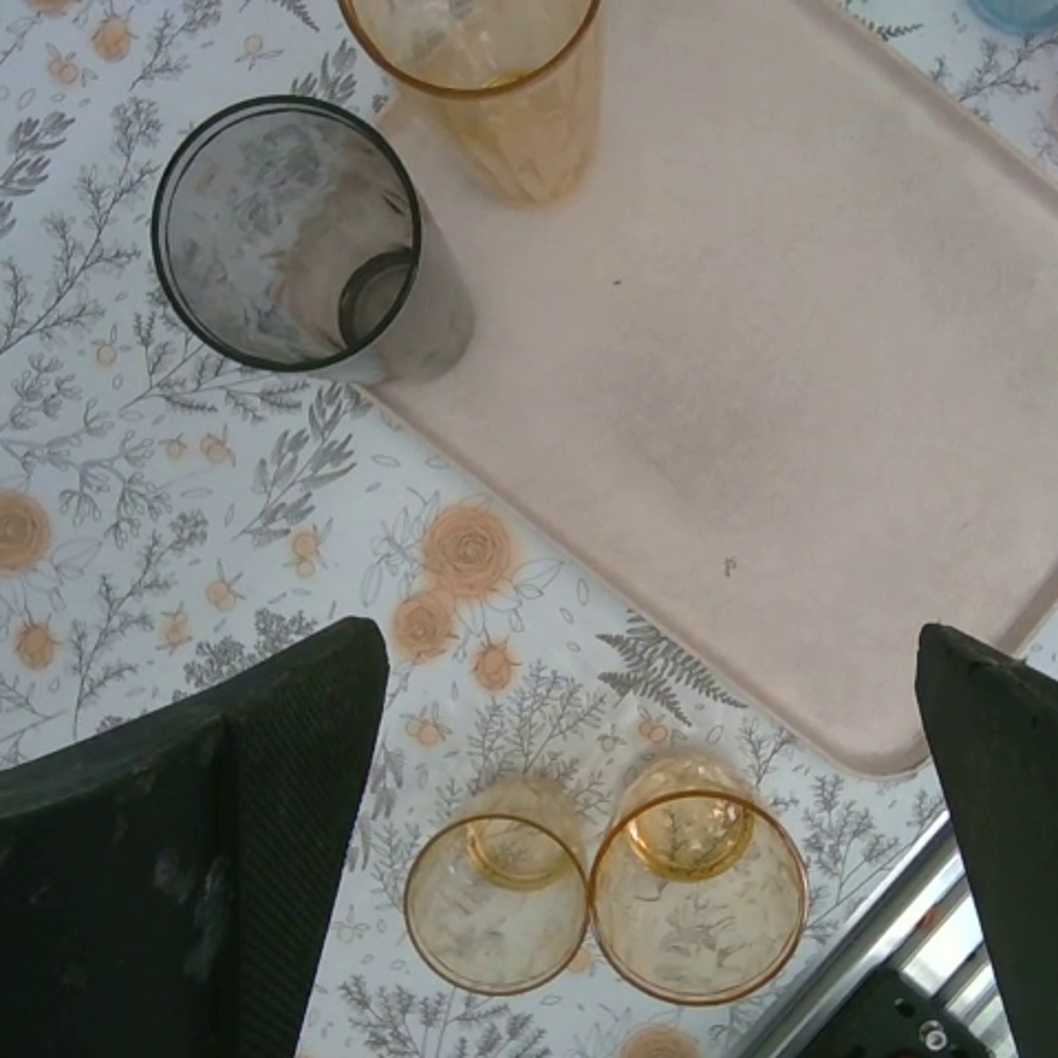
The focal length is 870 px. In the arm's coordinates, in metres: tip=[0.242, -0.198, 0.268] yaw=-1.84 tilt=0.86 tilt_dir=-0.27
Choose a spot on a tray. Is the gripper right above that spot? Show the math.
Tray: at (821, 375)
Spot straight below the gripper: (658, 565)
Offset right in the image: about 0.075 m
Offset up in the image: about 0.088 m
Image right, in the arm's axes = (cos(yaw), sin(yaw)) = (cos(-1.84), sin(-1.84)) = (-0.266, -0.964)
Image up, in the arm's axes = (-sin(yaw), cos(yaw)) = (0.964, -0.266)
Move = offset right * image right + offset up * image up = 0.075 * (-0.266, -0.964) + 0.088 * (0.964, -0.266) = (0.065, -0.096) m
Goal = tip + move = (0.242, -0.198) + (0.065, -0.096) = (0.307, -0.294) m
Length of the move = sqrt(0.065^2 + (-0.096)^2) = 0.116 m
Lined up (within 0.02 m)? 0.116 >= 0.02, so no
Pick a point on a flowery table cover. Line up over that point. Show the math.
Flowery table cover: at (166, 512)
Spot straight below the gripper: (658, 565)
Offset right in the image: about -0.235 m
Offset up in the image: about 0.027 m
Image right, in the arm's axes = (cos(yaw), sin(yaw)) = (cos(-1.84), sin(-1.84)) = (-0.266, -0.964)
Image up, in the arm's axes = (-sin(yaw), cos(yaw)) = (0.964, -0.266)
Move = offset right * image right + offset up * image up = -0.235 * (-0.266, -0.964) + 0.027 * (0.964, -0.266) = (0.089, 0.219) m
Goal = tip + move = (0.242, -0.198) + (0.089, 0.219) = (0.331, 0.021) m
Length of the move = sqrt(0.089^2 + 0.219^2) = 0.236 m
Lined up before moving (within 0.02 m)? 0.236 >= 0.02, so no
